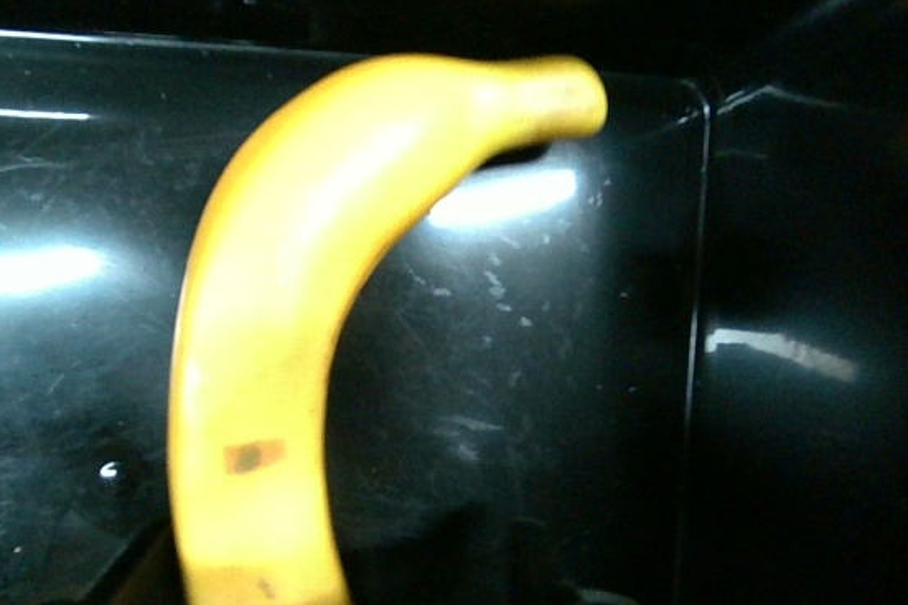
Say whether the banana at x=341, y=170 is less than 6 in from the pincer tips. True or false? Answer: true
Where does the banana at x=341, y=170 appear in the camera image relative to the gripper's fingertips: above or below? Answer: above
